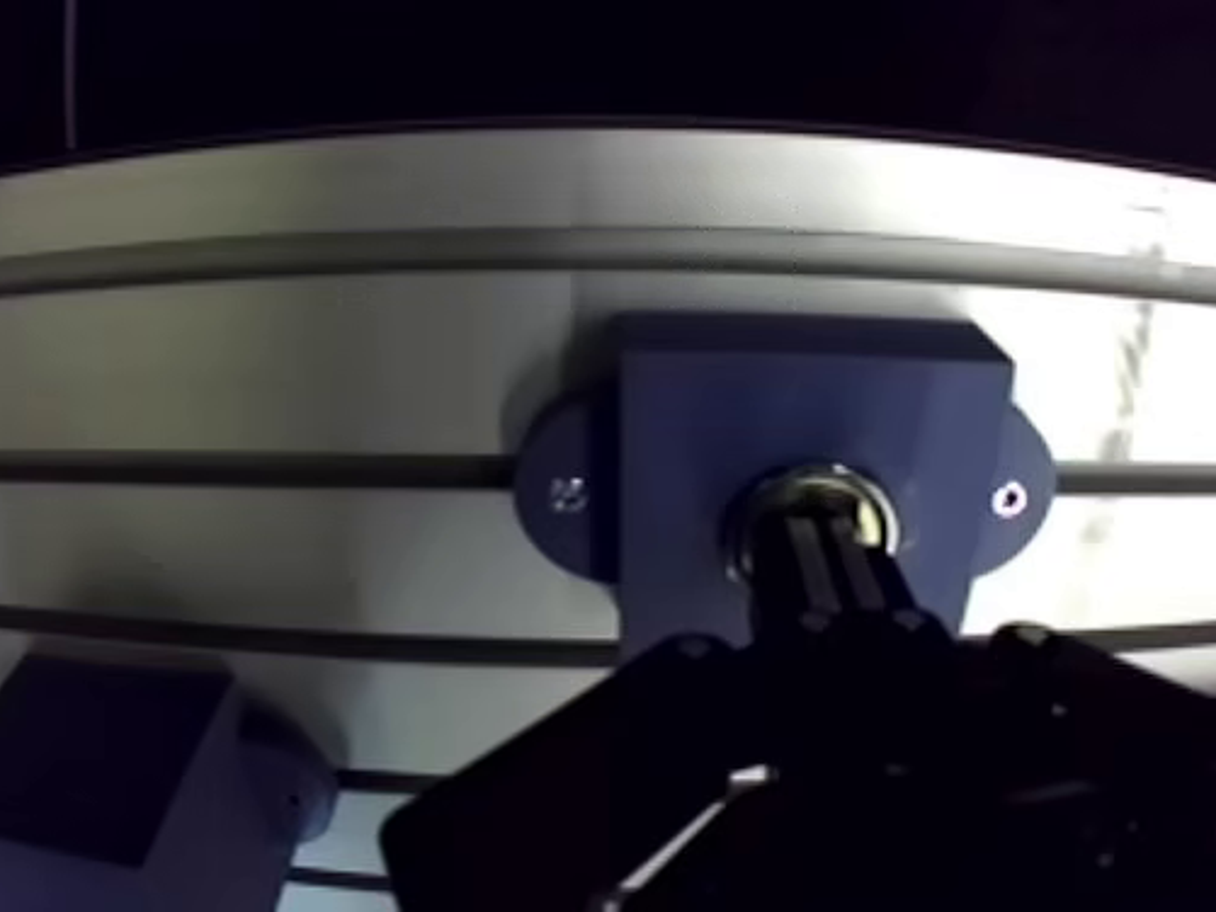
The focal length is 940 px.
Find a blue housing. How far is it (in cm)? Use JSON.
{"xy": [807, 389], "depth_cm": 16.7}
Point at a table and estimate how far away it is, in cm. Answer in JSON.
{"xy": [236, 340], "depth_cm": 18.6}
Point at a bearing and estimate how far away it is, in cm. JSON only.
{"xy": [814, 491], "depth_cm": 17.3}
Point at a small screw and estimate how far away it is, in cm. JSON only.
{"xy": [571, 493], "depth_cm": 19.3}
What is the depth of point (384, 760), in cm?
24.3
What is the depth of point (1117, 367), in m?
0.191
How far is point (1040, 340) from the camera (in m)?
0.189
